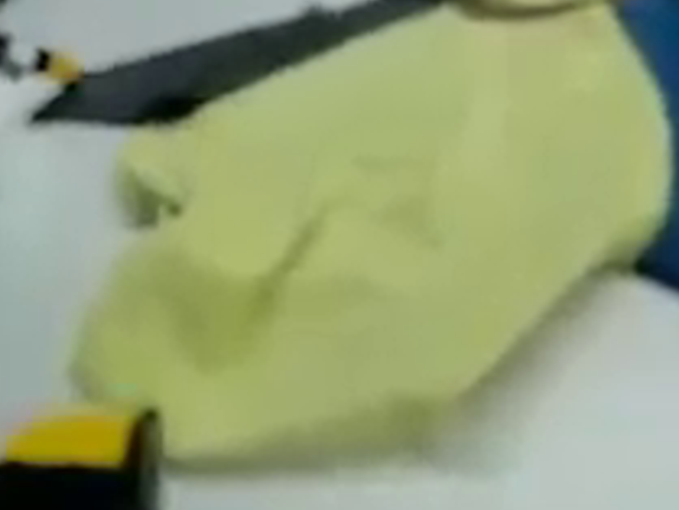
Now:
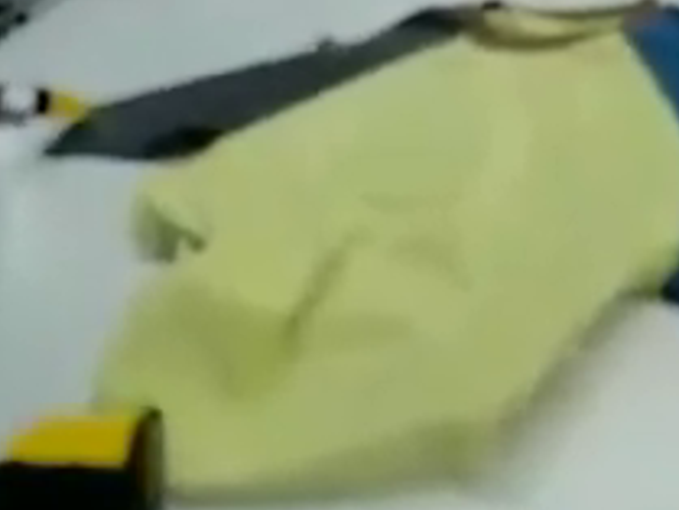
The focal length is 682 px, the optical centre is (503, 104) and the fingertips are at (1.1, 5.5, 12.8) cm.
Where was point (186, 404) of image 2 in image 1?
[162, 371]
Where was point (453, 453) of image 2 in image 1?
[419, 422]
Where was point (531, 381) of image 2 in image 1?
[503, 353]
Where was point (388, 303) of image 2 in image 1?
[365, 271]
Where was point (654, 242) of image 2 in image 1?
[630, 214]
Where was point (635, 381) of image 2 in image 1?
[606, 355]
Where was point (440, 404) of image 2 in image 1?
[415, 375]
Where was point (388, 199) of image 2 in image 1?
[374, 165]
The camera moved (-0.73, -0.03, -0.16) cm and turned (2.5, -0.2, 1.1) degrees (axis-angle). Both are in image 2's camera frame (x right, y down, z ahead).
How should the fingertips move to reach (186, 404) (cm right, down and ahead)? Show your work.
Match in image 1: (162, 371)
Lens distortion: too large to triangulate
Depth ≈ 23.1 cm
Right of the camera ≈ -12.6 cm
Down from the camera ≈ 11.9 cm
Offset = (right, down, depth) - fingertips = (-12.6, 11.9, 23.1) - (1.1, 5.5, 12.8) = (-13.7, 6.4, 10.3) cm
Would the fingertips close on that exact spot? no
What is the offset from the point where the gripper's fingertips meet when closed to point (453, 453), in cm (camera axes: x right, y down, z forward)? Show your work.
Match in image 1: (419, 422)
Lens distortion: noticeable, but triangulation still works here
Without the rotation = (419, 422) rotated by (-2.5, 0.2, -1.1) degrees = (426, 460)
Parallax in x = 426 - 453 = -27 px
Pixels from centre = 426 - 503 = -77 px
Depth = (focal length × move right - pixels from centre × move ahead) / parallax = (682 × (-0.73) - (-77) × (-0.16)) / (-27) = (-497.86 - 12.32) / (-27) = -510.18 / (-27) = 18.9 cm
Right of the camera ≈ -1.5 cm
Down from the camera ≈ 10.7 cm
Offset = (right, down, depth) - fingertips = (-1.5, 10.7, 18.9) - (1.1, 5.5, 12.8) = (-2.6, 5.2, 6.1) cm
Would the fingertips close on that exact spot? no
